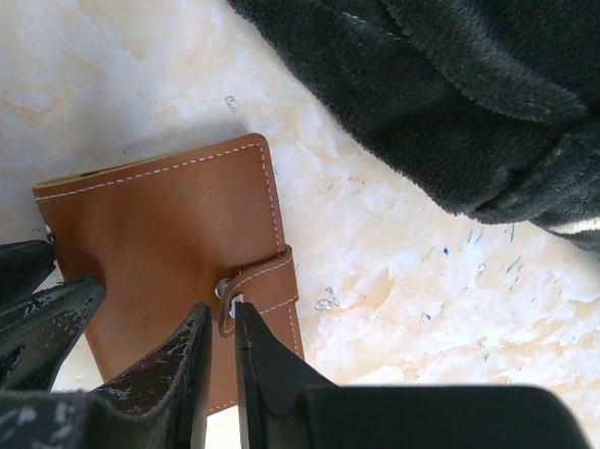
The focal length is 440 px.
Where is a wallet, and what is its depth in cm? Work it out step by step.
Position in the image: (165, 223)
Opposite edges: (102, 303), (293, 259)
Size in pixels = √((293 − 102)² + (303 − 259)²) = 196 px
True size ≈ 7.0 cm
Distance from the camera = focal length × true size / size in pixels = 440 × 7.0 / 196 = 15.7 cm
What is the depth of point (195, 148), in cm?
15.8
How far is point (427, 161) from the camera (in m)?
0.138
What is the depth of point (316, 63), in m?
0.141
